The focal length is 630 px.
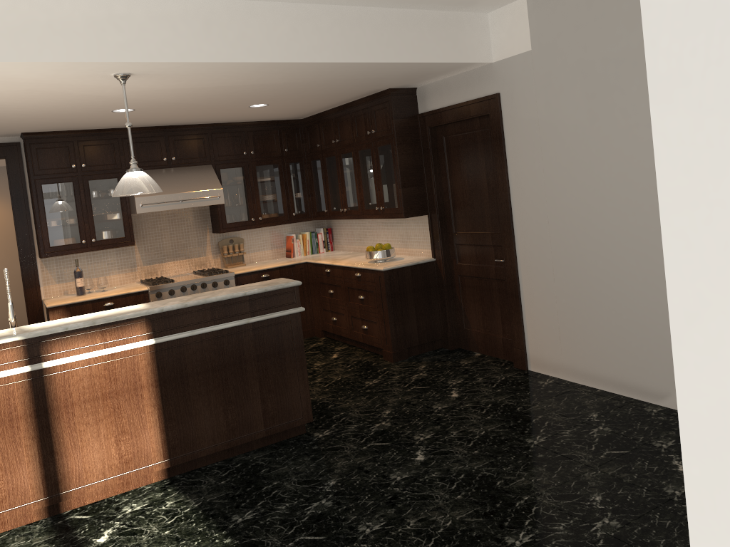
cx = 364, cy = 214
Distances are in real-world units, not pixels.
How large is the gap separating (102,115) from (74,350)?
2.69m

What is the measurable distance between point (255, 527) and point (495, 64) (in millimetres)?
3823

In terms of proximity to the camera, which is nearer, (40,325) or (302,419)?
(40,325)

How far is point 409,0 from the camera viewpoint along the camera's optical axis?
4569mm

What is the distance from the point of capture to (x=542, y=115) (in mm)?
4825

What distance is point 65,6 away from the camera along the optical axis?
359 cm

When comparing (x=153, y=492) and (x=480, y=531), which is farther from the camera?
(x=153, y=492)

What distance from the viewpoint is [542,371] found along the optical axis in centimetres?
516

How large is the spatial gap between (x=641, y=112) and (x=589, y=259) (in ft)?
3.69

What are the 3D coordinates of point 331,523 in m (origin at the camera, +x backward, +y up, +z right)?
(-3.23, -1.59, -0.17)

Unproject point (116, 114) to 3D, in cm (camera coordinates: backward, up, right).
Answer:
(-569, 90, -225)

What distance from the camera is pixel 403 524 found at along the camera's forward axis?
314 cm

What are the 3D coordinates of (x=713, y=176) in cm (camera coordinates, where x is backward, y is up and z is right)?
(-47, 3, 26)

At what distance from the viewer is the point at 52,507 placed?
12.0 ft

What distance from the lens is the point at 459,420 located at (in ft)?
14.4

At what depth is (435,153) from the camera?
610 centimetres

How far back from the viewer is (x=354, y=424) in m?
4.52

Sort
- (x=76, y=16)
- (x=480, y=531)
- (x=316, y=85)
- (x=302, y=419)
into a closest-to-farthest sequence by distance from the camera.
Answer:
(x=480, y=531) → (x=76, y=16) → (x=302, y=419) → (x=316, y=85)

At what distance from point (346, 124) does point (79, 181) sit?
2821 mm

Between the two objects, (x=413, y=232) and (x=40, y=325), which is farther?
(x=413, y=232)

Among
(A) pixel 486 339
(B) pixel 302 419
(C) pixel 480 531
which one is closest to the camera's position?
(C) pixel 480 531

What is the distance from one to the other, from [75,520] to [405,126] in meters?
4.16

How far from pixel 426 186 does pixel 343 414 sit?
7.95ft
